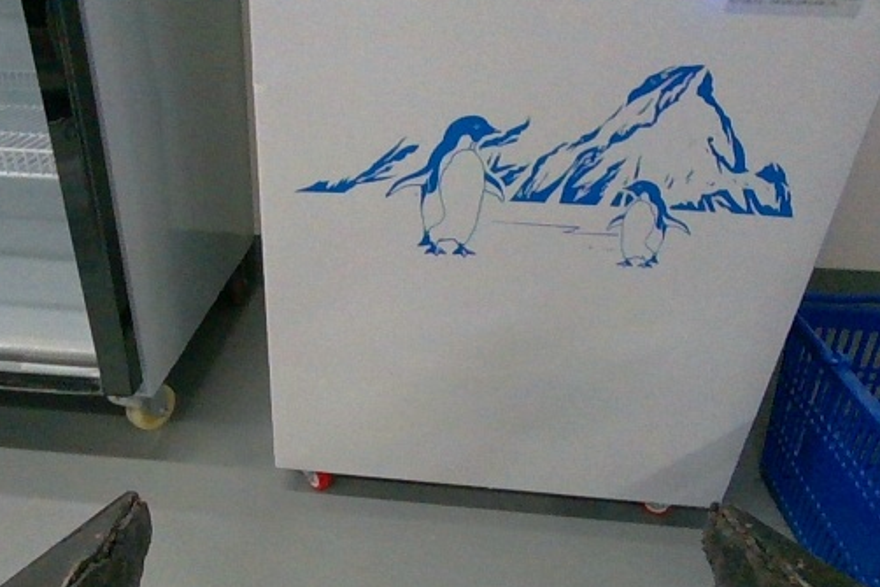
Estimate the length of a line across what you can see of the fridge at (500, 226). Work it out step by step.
Physical size ≈ 49.8 cm
Edges: (262, 226), (826, 226)
Size in the image = 826 - 262 = 564 px
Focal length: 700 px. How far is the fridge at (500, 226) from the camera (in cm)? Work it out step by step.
Depth = focal length × physical size / size in the image = 700 × 49.8 / 564 = 61.8 cm
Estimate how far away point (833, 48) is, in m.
0.529
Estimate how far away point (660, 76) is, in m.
0.554
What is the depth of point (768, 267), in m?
0.620
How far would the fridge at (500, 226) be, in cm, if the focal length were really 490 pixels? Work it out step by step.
Depth = focal length × physical size / size in the image = 490 × 49.8 / 564 = 43.3 cm
